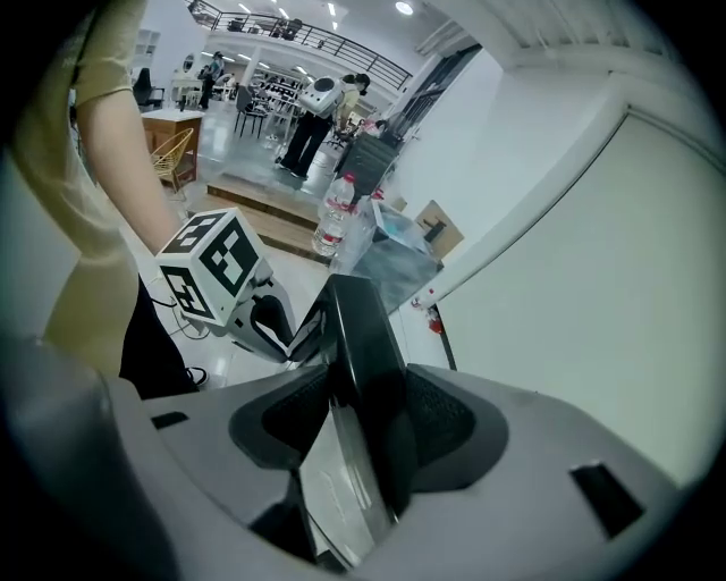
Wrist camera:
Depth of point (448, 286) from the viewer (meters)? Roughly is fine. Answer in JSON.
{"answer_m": 1.19}
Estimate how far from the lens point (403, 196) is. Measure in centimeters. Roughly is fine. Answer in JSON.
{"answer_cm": 192}
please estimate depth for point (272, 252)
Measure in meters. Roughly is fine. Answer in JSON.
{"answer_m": 1.42}
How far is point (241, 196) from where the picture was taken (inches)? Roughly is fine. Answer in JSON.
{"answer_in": 53}
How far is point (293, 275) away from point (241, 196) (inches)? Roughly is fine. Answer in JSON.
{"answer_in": 38}
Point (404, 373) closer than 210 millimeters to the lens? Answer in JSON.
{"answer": true}
